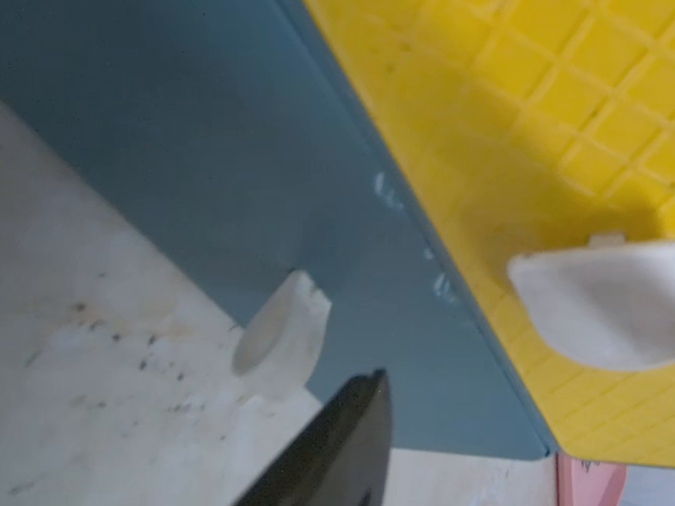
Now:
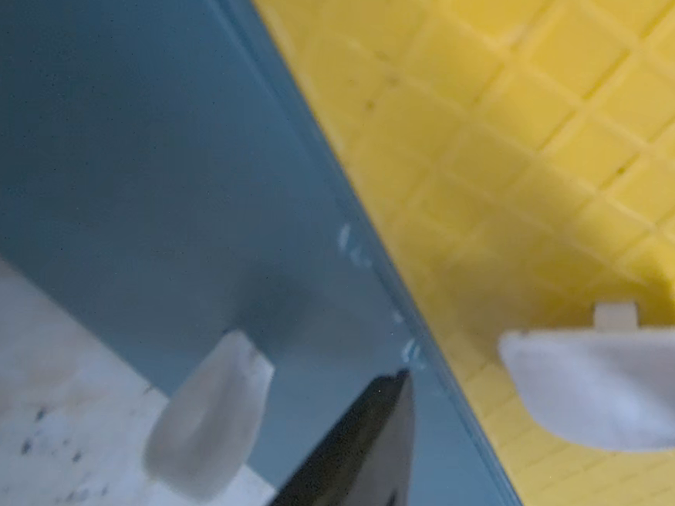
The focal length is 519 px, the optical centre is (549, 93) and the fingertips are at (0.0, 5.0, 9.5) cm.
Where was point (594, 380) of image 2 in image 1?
[593, 301]
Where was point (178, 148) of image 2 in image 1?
[246, 115]
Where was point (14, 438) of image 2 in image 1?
[134, 356]
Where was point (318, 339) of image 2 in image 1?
[366, 276]
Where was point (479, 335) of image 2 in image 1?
[495, 267]
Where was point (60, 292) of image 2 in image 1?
[161, 243]
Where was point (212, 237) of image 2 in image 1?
[275, 191]
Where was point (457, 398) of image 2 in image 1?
[484, 327]
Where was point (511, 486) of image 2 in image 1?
[539, 413]
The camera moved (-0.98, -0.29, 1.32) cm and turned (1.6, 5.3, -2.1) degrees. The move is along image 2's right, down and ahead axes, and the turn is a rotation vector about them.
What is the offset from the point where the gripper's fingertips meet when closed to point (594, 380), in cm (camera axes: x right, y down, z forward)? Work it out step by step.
Same point in image 1: (593, 301)
Lens distortion: small
Without the rotation = (593, 301) rotated by (-1.6, -5.3, 2.1) degrees = (537, 318)
Disparity in y = 318 - 380 = -62 px
Pixels from centre = 318 - 93 = 225 px
Depth = (focal length × move down - pixels from centre × move ahead) / disparity = (519 × (-0.29) - 225 × 1.32) / (-62) = (-150.51 - 297) / (-62) = -447.51 / (-62) = 7.2 cm
Right of the camera ≈ 0.6 cm
Down from the camera ≈ 3.7 cm
Offset = (right, down, depth) - fingertips = (0.6, 3.7, 7.2) - (0.0, 5.0, 9.5) = (0.6, -1.3, -2.3) cm
If I closed now, would that point be between the fingertips? no
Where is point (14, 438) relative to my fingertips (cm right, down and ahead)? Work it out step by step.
Same point in image 1: (134, 356)
Lens distortion: small
Without the rotation = (134, 356) rotated by (-1.6, -5.3, 2.1) degrees = (30, 380)
Disparity in y = 380 - 438 = -58 px
Pixels from centre = 380 - 93 = 287 px
Depth = (focal length × move down - pixels from centre × move ahead) / disparity = (519 × (-0.29) - 287 × 1.32) / (-58) = (-150.51 - 378.84) / (-58) = -529.35 / (-58) = 9.1 cm
Right of the camera ≈ -9.5 cm
Down from the camera ≈ 5.7 cm
Offset = (right, down, depth) - fingertips = (-9.5, 5.7, 9.1) - (0.0, 5.0, 9.5) = (-9.5, 0.7, -0.4) cm
If I closed now, would that point be between the fingertips? no
